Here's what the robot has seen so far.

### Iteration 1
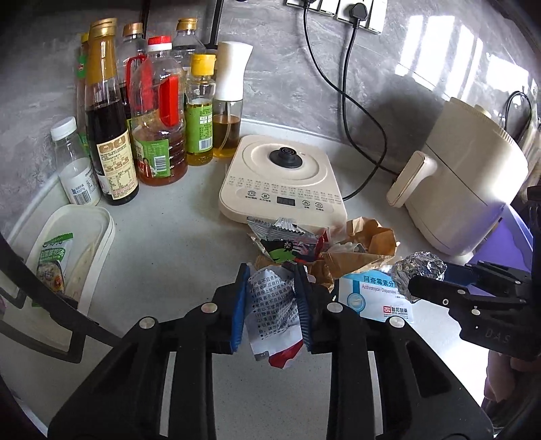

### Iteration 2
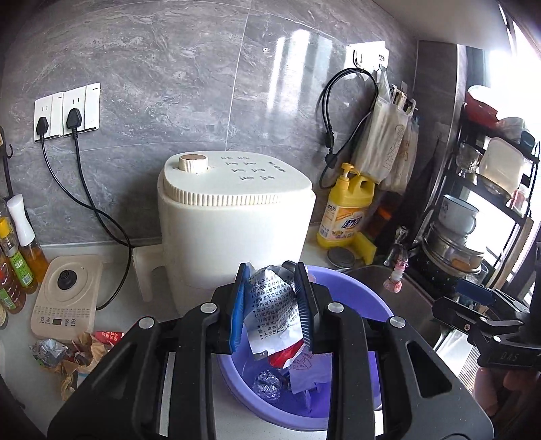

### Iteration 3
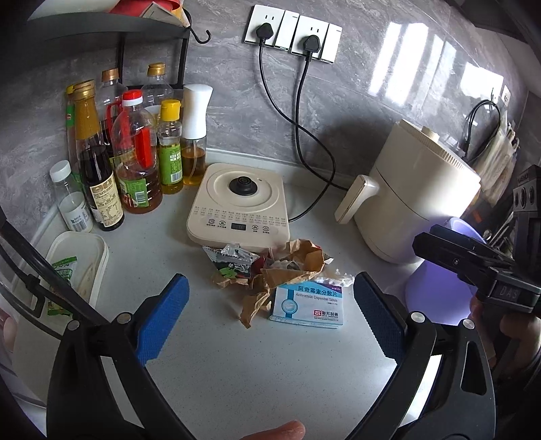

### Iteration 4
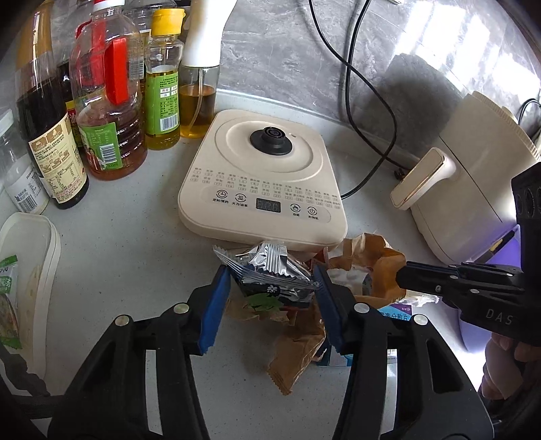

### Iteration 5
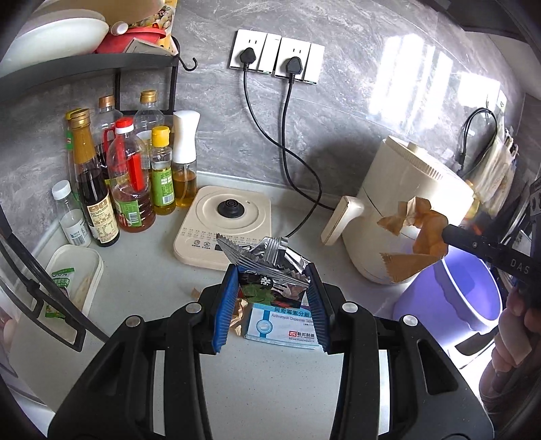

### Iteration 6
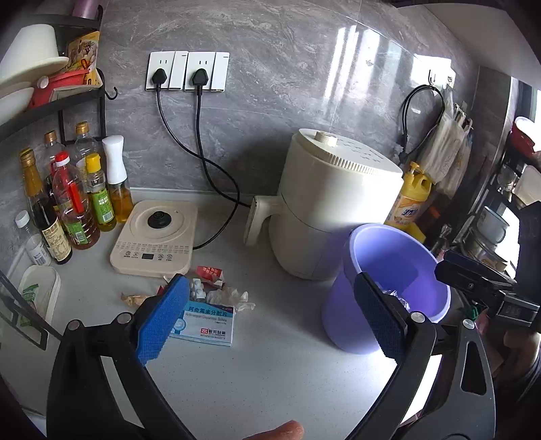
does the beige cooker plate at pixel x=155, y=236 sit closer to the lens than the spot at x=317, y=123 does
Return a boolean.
true

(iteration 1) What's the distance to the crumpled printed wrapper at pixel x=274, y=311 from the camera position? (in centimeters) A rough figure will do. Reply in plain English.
The camera's distance to the crumpled printed wrapper at pixel x=274, y=311 comes out to 11 cm.

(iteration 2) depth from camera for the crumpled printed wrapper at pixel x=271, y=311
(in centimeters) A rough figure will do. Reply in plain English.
The depth of the crumpled printed wrapper at pixel x=271, y=311 is 11 cm.

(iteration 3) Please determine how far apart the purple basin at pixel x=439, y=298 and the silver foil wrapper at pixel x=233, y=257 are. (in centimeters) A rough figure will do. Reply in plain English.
Taking depth into account, the purple basin at pixel x=439, y=298 and the silver foil wrapper at pixel x=233, y=257 are 33 cm apart.

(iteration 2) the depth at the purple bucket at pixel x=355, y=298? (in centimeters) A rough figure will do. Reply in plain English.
As far as I can tell, the purple bucket at pixel x=355, y=298 is 24 cm from the camera.

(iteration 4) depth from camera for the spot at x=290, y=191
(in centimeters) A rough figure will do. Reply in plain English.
The camera is separated from the spot at x=290, y=191 by 22 cm.

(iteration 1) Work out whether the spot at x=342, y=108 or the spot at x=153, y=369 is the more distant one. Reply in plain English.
Between the spot at x=342, y=108 and the spot at x=153, y=369, the object deeper in the scene is the spot at x=342, y=108.

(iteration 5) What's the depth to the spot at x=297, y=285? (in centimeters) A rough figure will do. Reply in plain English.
The spot at x=297, y=285 sits 11 cm from the camera.

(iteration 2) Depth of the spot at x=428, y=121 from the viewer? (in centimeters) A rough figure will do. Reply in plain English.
The camera sees the spot at x=428, y=121 at a depth of 48 cm.

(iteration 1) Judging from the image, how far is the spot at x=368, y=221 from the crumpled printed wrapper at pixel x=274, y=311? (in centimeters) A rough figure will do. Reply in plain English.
distance from the spot at x=368, y=221 to the crumpled printed wrapper at pixel x=274, y=311 is roughly 18 cm

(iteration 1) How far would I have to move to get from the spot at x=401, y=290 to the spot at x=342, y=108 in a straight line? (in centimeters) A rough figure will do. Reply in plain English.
As the crow flies, the spot at x=401, y=290 to the spot at x=342, y=108 is 35 cm.

